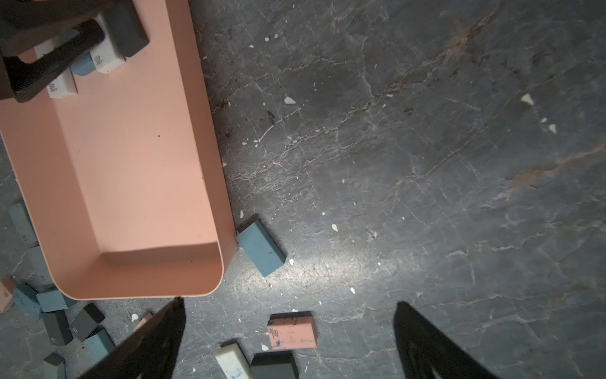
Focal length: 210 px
Prompt: Hey, is the blue eraser seen at <255, 241> off to the left of your fingertips? (yes/no)
Response: yes

Prompt: Which is farther from the gripper's fingertips, the salmon-pink storage box seen at <114, 152> or the pink eraser seen at <291, 332>?
Response: the salmon-pink storage box

Prompt: Assuming the salmon-pink storage box seen at <114, 152> stays put, should the blue eraser seen at <255, 241> be carried down or up in the picture to reach it?
Response: up

